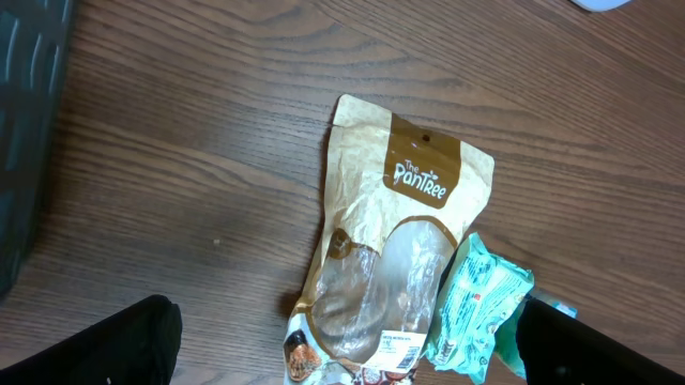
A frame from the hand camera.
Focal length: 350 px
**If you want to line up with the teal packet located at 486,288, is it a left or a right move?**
Right

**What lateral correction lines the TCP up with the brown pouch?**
Right: 49 mm

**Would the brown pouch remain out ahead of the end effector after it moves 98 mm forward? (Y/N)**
Y

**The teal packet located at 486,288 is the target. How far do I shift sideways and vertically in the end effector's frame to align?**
Right: 122 mm / down: 132 mm

